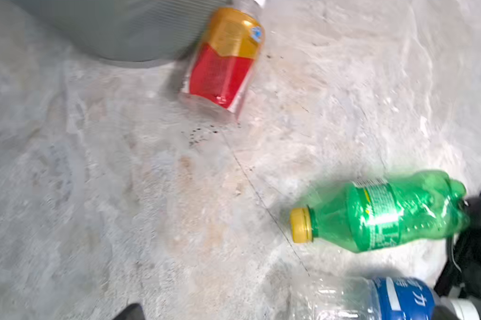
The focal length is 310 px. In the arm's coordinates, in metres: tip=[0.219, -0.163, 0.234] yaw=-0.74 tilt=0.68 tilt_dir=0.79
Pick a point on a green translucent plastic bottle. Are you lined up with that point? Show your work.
Green translucent plastic bottle: at (378, 213)
Where the gripper would land if lowered straight down: (281, 238)
Error right in the image: about 0.084 m
Error up in the image: about 0.024 m
Image right, in the arm's axes = (cos(yaw), sin(yaw)) = (cos(-0.74), sin(-0.74)) = (0.738, -0.674)
Image up, in the arm's axes = (-sin(yaw), cos(yaw)) = (0.674, 0.738)
Move = error right * image right + error up * image up = 0.084 * (0.738, -0.674) + 0.024 * (0.674, 0.738) = (0.078, -0.039) m
Goal = tip + move = (0.219, -0.163) + (0.078, -0.039) = (0.297, -0.202) m
Length of the move = sqrt(0.078^2 + (-0.039)^2) = 0.087 m
Lined up (within 0.02 m)? 0.087 >= 0.02, so no
